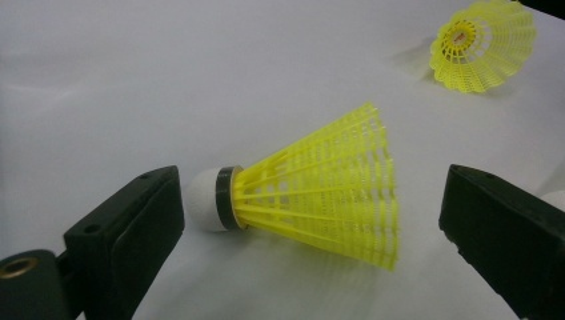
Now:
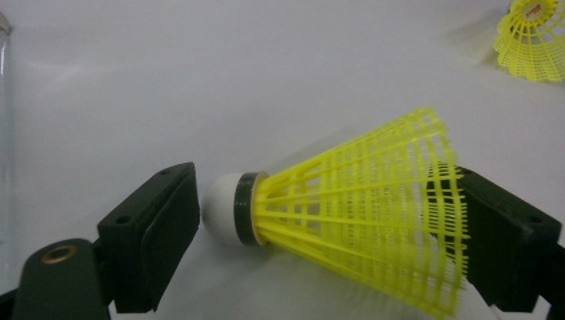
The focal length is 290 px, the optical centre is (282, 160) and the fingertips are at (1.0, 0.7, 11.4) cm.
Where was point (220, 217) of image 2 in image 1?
[203, 206]
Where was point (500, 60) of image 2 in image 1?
[436, 76]
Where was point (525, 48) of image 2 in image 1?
[456, 67]
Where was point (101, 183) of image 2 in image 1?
[91, 186]
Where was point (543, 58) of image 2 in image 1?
[470, 74]
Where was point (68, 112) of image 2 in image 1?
[58, 128]
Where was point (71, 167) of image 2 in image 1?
[61, 175]
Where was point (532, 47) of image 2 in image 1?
[461, 66]
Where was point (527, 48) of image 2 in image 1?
[457, 67]
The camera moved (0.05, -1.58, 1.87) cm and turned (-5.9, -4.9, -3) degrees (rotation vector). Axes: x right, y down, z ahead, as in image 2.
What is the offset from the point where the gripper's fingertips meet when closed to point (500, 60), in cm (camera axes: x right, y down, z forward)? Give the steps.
Same point in image 1: (436, 76)
Lens distortion: small
Without the rotation = (436, 76) rotated by (5.9, 4.9, 3) degrees = (481, 47)
Disparity in x = 481 - 500 = -19 px
Pixels from centre = 481 - 282 = 199 px
Depth = (focal length * move right - pixels from centre * move ahead) / disparity = (290 * 0.05 - 199 * 1.87) / (-19) = (14.5 - 372.13) / (-19) = -357.63 / (-19) = 18.8 cm
Right of the camera: about 14.3 cm
Down from the camera: about -6.5 cm
Offset = (right, down, depth) - fingertips = (14.3, -6.5, 18.8) - (1.0, 0.7, 11.4) = (13.3, -7.2, 7.4) cm
If I closed now, would that point be between the fingertips? no
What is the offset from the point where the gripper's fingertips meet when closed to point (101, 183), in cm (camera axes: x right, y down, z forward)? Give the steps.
Same point in image 1: (91, 186)
Lens distortion: small
Without the rotation = (91, 186) rotated by (5.9, 4.9, 3) degrees = (125, 147)
Disparity in y = 147 - 183 = -36 px
Pixels from centre = 147 - 160 = -13 px
Depth = (focal length * move down - pixels from centre * move ahead) / disparity = (290 * (-1.58) - (-13) * 1.87) / (-36) = (-458.2 - (-24.31)) / (-36) = -433.89 / (-36) = 12.1 cm
Right of the camera = (x - centre x) * depth / focal length = (101 - 282) * 12.1 / 290 = -7.6 cm
Down from the camera = (y - centre y) * depth / focal length = (183 - 160) * 12.1 / 290 = 1.0 cm
Offset = (right, down, depth) - fingertips = (-7.6, 1.0, 12.1) - (1.0, 0.7, 11.4) = (-8.6, 0.3, 0.7) cm
If I closed now, would that point be between the fingertips? no
